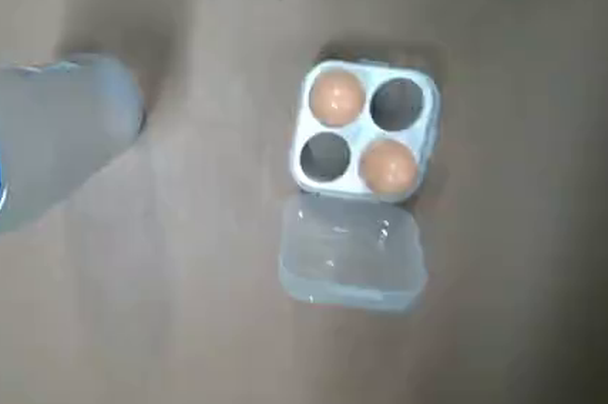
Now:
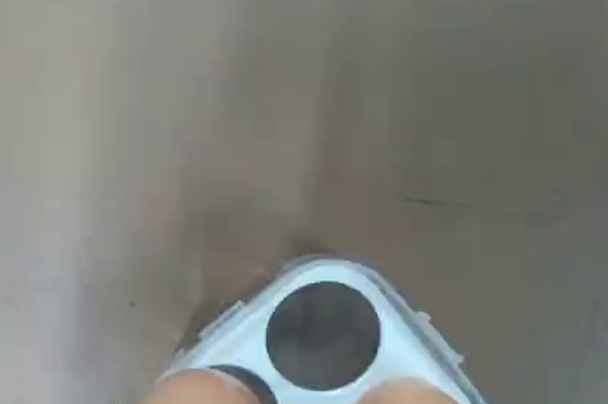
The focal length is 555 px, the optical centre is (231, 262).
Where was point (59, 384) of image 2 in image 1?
[240, 45]
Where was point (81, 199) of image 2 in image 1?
out of view
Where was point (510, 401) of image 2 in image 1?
[482, 40]
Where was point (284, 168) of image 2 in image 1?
out of view
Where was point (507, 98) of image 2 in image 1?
out of view
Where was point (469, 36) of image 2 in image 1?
out of view
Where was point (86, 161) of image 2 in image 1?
out of view
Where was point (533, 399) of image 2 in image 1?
[495, 37]
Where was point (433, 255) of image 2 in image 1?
out of view
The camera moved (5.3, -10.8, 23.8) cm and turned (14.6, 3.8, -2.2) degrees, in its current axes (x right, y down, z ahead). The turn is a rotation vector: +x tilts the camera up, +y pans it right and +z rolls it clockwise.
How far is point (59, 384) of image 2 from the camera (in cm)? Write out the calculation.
Same point in image 1: (240, 45)
Lens distortion: small
Without the rotation = (240, 45) rotated by (-14.6, -3.8, 2.2) degrees = (209, 196)
Parallax in y = 196 − 384 = -188 px
Pixels from centre = 196 − 262 = -66 px
Depth = (focal length × move down − pixels from centre × move ahead) / parallax = (555 × (-10.8) − (-66) × 23.8) / (-188) = (-5994 − (-1570.8)) / (-188) = -4423.2 / (-188) = 23.5 cm
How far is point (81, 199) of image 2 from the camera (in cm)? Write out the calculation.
Same point in image 1: out of view, so can't triangulate
Depth by eye ≈ 22.1 cm
